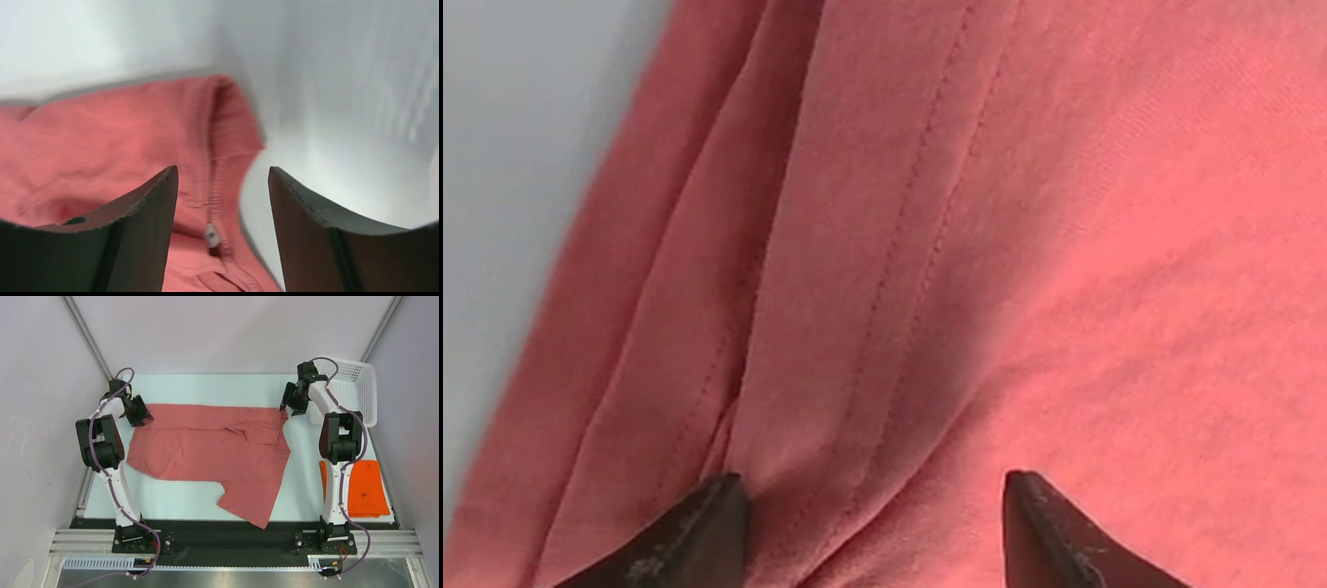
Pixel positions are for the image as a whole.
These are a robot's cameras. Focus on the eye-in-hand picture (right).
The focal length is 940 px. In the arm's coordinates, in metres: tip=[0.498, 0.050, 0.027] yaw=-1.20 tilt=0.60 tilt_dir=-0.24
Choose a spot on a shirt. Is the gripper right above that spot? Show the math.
Shirt: pixel (1184, 236)
Spot straight below the gripper: (856, 481)
Error right in the image: about 0.062 m
Error up in the image: about 0.034 m
Image right, in the arm's axes = (cos(yaw), sin(yaw)) = (cos(-1.20), sin(-1.20)) = (0.362, -0.932)
Image up, in the arm's axes = (-sin(yaw), cos(yaw)) = (0.932, 0.362)
Move = error right * image right + error up * image up = 0.062 * (0.362, -0.932) + 0.034 * (0.932, 0.362) = (0.054, -0.045) m
Goal = tip + move = (0.498, 0.050) + (0.054, -0.045) = (0.552, 0.005) m
Distance to move = sqrt(0.054^2 + (-0.045)^2) = 0.070 m
Lined up (within 0.02 m)? 0.070 >= 0.02, so no
